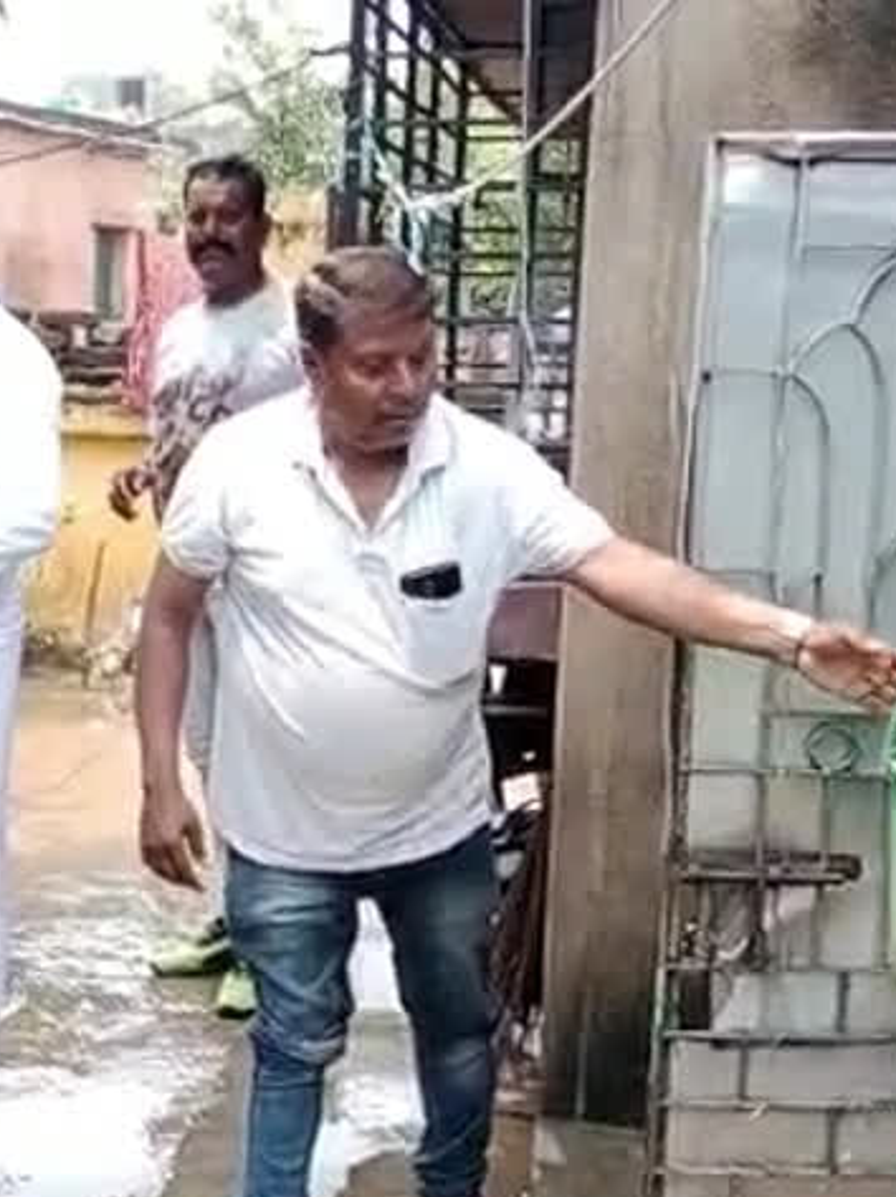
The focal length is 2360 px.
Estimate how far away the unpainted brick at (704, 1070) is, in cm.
348.2
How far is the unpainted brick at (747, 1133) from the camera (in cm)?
349.4
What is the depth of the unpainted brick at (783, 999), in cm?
345.1
